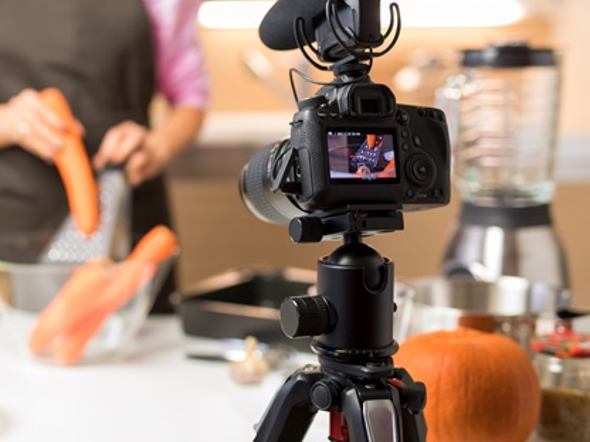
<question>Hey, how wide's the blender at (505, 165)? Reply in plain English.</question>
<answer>Around 0.14 meters across.</answer>
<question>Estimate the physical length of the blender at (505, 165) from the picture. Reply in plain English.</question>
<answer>Probably 0.33 meters.</answer>
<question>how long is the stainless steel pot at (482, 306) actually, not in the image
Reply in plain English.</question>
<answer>Best guess, 0.22 meters.</answer>
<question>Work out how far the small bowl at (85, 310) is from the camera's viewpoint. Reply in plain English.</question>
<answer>Depth: 2.20 meters.</answer>
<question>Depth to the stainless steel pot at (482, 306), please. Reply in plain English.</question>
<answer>It's about 2.22 meters away.</answer>
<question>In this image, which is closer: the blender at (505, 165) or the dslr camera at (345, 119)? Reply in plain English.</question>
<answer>the dslr camera</answer>
